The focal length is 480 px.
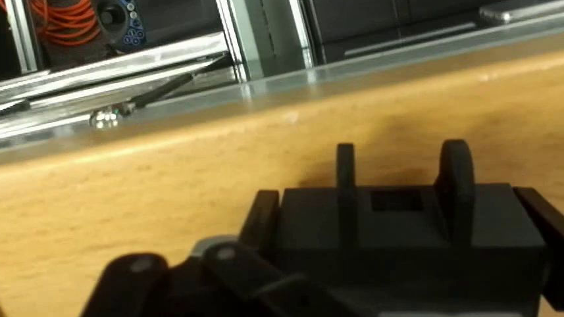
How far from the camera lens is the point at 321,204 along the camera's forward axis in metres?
0.146

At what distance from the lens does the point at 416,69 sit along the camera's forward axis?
17.3 cm

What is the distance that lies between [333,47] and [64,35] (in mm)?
1049

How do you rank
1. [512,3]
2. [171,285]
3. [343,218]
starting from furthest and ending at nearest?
[512,3], [343,218], [171,285]

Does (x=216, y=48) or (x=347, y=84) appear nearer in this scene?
(x=347, y=84)

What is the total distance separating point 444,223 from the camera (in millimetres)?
133

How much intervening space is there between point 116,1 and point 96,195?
100.2 cm

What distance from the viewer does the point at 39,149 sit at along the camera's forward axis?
0.213 metres

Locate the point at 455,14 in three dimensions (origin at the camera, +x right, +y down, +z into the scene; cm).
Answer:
(12.2, -10.1, 33.0)

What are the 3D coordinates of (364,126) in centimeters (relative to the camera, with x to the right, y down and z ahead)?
(2.8, -1.1, 16.4)

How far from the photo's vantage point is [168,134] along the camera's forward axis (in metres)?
0.181

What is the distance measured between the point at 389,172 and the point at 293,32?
8.37 inches

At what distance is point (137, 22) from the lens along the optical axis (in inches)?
43.37

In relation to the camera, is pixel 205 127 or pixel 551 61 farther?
pixel 205 127

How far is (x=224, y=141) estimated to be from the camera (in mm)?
175

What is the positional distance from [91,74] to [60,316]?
0.986 ft

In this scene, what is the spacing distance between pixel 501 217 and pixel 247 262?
0.240ft

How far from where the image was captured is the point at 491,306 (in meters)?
0.128

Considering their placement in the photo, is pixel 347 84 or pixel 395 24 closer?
pixel 347 84

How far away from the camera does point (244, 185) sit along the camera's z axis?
0.590 feet

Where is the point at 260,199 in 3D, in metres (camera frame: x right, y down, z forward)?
(-0.006, 0.013, 0.149)

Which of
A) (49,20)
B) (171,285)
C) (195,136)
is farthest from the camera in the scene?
(49,20)

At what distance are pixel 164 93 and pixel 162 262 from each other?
192 mm
